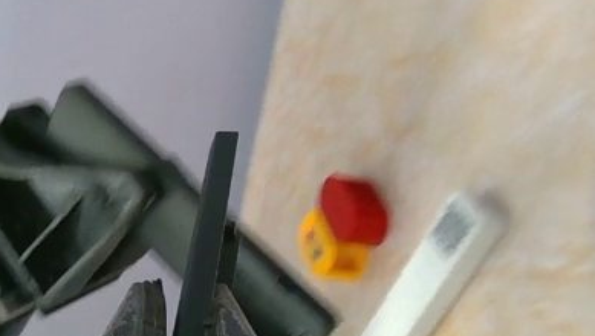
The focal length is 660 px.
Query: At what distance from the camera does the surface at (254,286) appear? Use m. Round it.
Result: roughly 0.24 metres
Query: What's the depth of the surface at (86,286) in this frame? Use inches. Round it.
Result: roughly 11 inches
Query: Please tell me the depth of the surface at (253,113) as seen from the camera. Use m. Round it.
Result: roughly 0.81 metres
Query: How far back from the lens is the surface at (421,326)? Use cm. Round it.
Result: roughly 44 centimetres
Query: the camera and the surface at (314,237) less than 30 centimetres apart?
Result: nope
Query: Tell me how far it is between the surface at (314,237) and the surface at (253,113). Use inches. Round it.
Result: roughly 12 inches
